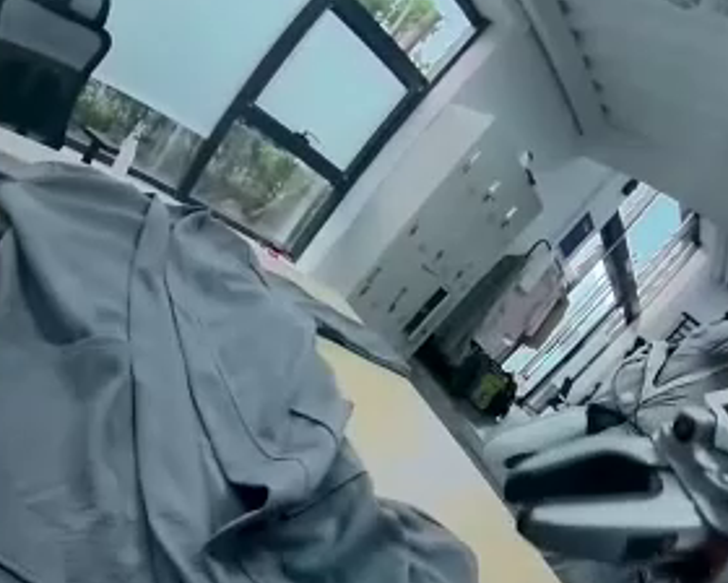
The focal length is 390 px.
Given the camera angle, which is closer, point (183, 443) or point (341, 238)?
point (183, 443)

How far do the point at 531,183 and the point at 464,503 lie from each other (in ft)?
8.12

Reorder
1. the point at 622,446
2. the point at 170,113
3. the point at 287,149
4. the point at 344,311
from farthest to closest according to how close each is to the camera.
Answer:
the point at 287,149, the point at 170,113, the point at 344,311, the point at 622,446

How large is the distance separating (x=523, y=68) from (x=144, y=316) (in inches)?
119.44

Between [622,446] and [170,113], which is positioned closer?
[622,446]

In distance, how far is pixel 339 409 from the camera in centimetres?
39.1

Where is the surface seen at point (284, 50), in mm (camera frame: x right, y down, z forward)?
(-423, -1388, 2176)

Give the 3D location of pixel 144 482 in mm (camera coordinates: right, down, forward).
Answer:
(-130, 106, 190)

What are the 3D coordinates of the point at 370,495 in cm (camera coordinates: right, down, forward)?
(0.7, 16.3, 28.6)

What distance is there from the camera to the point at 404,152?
2511mm

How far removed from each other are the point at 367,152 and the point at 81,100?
174.0cm

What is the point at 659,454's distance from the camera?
20.8 cm

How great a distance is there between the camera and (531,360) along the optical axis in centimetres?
539.3

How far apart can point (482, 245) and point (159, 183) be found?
2.04 meters

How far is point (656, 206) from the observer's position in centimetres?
478.8

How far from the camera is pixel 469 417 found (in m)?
3.00

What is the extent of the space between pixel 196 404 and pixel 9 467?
160 millimetres

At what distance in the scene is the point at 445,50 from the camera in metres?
2.64

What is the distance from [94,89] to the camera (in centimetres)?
183.8

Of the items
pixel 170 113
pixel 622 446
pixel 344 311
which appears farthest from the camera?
pixel 170 113

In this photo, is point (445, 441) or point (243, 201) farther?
point (243, 201)

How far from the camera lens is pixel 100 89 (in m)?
1.85

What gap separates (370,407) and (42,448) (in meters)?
0.45
